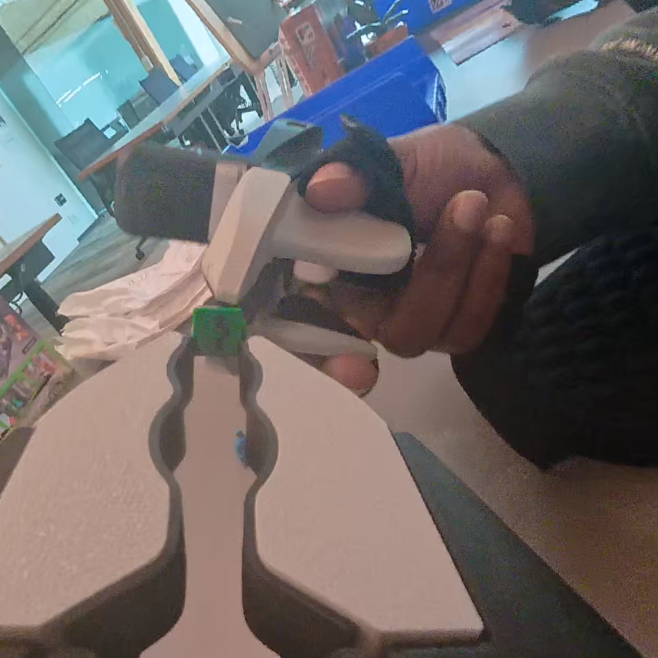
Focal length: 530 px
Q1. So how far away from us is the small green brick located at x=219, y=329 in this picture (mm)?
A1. about 137 mm

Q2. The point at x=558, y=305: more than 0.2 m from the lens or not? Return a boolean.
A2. true

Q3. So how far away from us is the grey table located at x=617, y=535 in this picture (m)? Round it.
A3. about 0.22 m

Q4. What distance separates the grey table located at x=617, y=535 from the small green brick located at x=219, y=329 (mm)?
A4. about 178 mm

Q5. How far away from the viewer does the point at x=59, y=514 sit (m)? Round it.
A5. about 0.07 m

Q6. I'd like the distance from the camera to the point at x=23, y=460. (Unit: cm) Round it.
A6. about 8 cm

